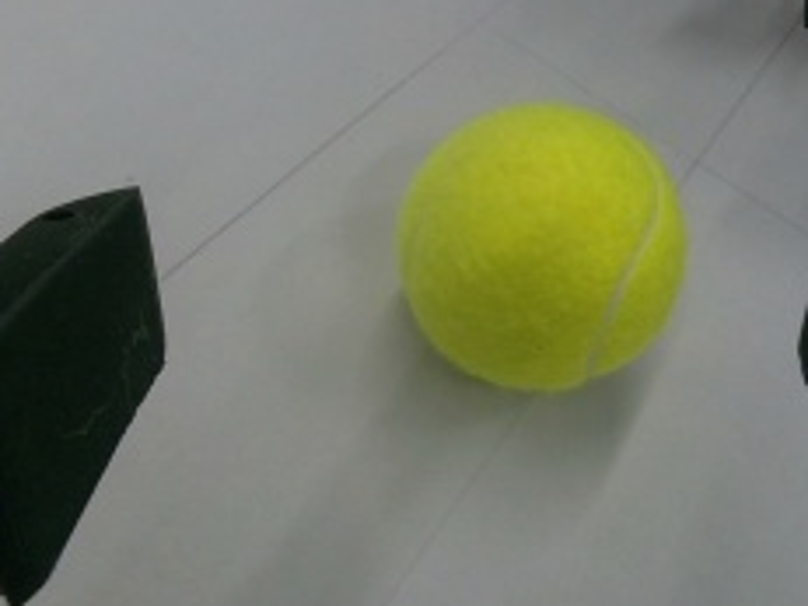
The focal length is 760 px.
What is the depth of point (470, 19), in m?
0.28
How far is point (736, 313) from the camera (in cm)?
22.9
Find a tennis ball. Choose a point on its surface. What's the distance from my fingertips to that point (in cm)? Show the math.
Where the fingertips would meet: pixel (467, 261), depth ≈ 10.8 cm
Tennis ball: pixel (540, 222), depth ≈ 15.1 cm
Ahead = object depth - fingertip depth = 15.1 - 10.8 = 4.3 cm
Right of the fingertips ≈ 1.6 cm
Down from the fingertips ≈ -1.0 cm
Distance = √(ahead² + right² + down²) = √(4.3² + 1.6² + (-1.0)²) = 4.7 cm
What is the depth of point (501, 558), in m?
0.17
